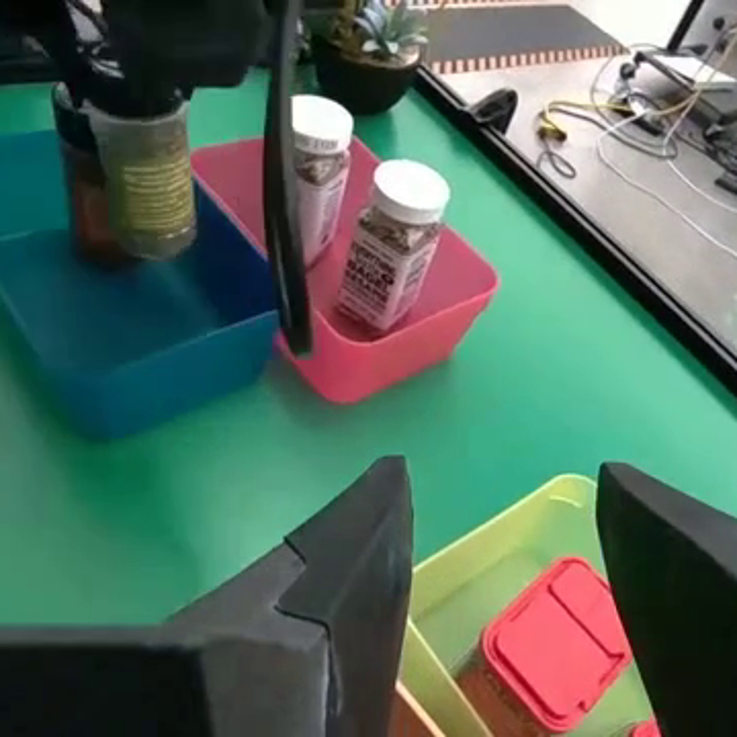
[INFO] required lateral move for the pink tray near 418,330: Left
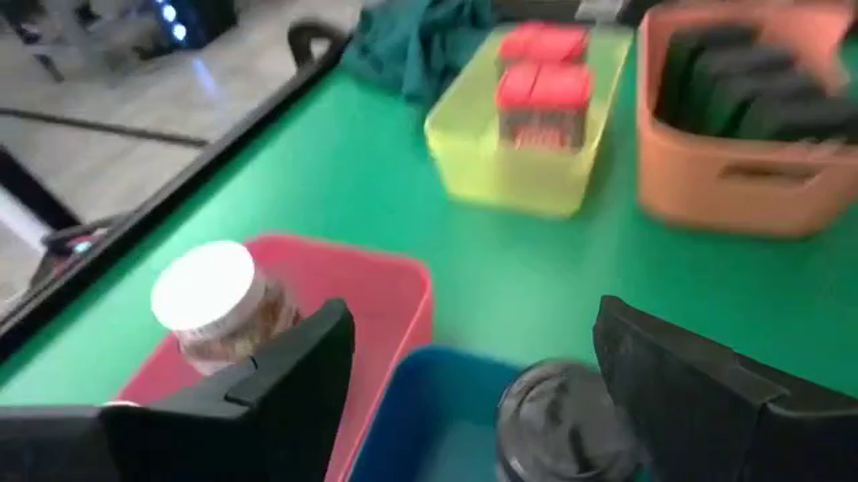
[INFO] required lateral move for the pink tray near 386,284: Left
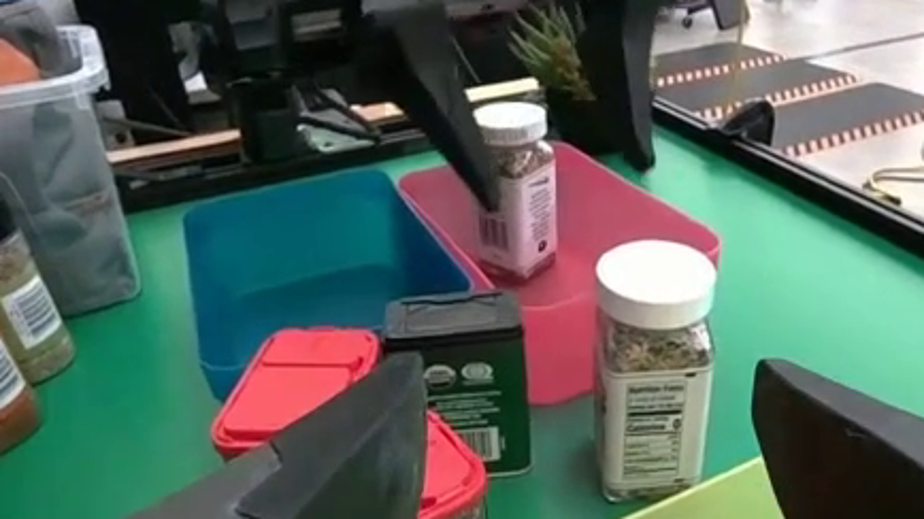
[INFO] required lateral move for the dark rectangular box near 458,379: Left
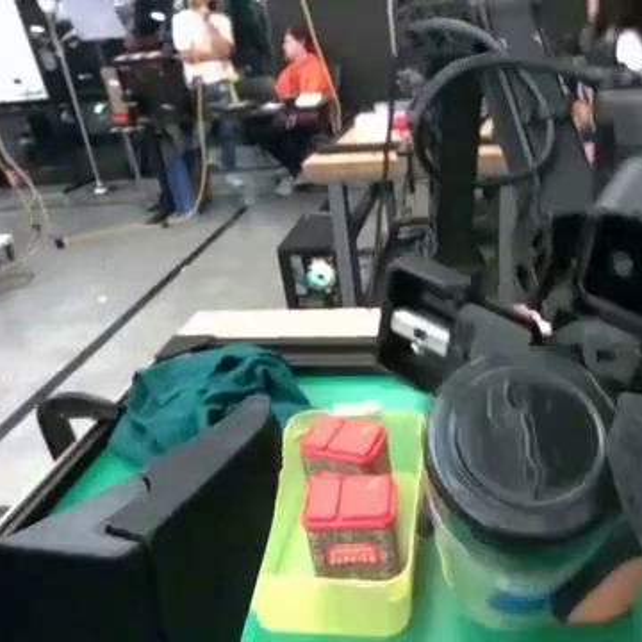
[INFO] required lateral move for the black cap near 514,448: Right
